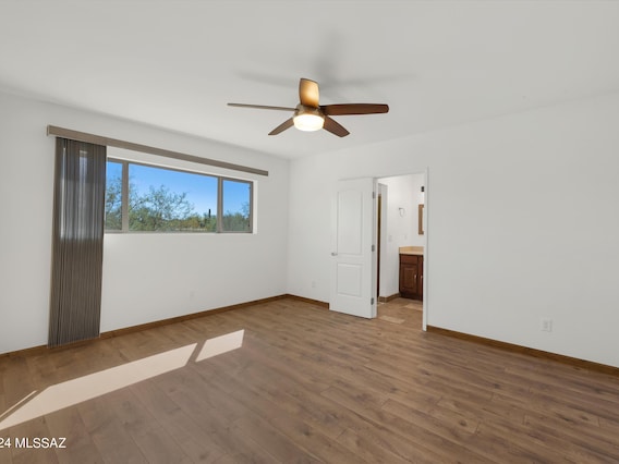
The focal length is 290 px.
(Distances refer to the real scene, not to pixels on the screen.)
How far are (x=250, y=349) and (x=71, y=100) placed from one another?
10.8 ft

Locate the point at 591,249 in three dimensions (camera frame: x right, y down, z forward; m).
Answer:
(2.79, 0.18, 2.76)

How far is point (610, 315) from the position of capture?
8.71ft

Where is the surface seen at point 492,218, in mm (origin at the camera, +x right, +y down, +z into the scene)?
(2161, -160, 3347)

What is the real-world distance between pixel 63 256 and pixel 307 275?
3447mm

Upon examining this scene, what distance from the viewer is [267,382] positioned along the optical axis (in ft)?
8.41

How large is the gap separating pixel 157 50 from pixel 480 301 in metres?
4.08

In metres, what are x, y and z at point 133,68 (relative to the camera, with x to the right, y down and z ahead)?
(-1.50, -1.40, 2.55)

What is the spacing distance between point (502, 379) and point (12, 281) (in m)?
4.87

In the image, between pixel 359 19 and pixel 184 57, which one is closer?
pixel 359 19

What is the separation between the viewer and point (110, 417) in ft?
6.95

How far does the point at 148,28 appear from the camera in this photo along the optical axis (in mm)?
2064

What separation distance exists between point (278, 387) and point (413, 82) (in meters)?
2.95

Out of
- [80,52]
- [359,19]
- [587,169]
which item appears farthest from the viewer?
[587,169]

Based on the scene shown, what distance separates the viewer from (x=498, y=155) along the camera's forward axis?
3304 millimetres

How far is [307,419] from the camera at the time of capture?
6.75 ft

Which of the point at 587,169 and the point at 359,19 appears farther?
the point at 587,169

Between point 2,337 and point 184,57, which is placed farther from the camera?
point 2,337

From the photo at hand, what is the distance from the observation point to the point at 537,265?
3.03 m

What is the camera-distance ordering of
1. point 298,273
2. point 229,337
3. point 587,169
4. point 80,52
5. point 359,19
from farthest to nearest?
point 298,273 > point 229,337 > point 587,169 > point 80,52 > point 359,19

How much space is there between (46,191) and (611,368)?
5975mm

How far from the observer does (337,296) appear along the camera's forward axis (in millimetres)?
4844

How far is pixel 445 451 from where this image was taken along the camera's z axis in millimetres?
1725
